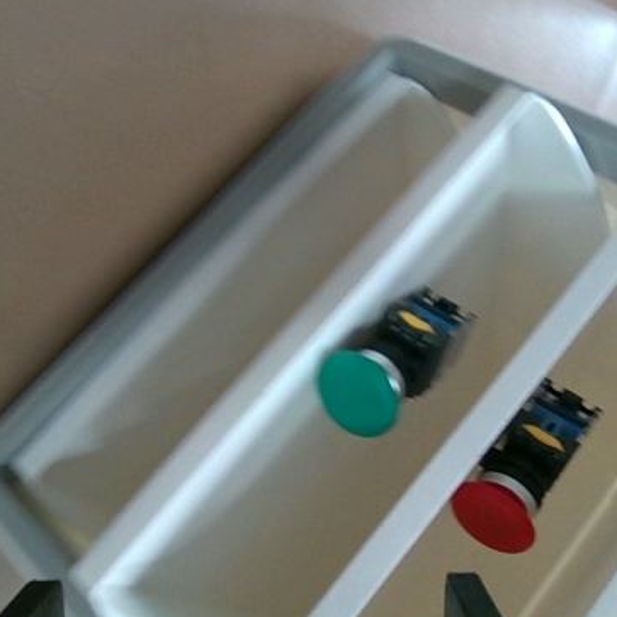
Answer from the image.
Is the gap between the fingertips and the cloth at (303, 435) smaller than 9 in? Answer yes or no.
I don't see the cloth anywhere in the frame.

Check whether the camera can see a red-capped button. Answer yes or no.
Yes

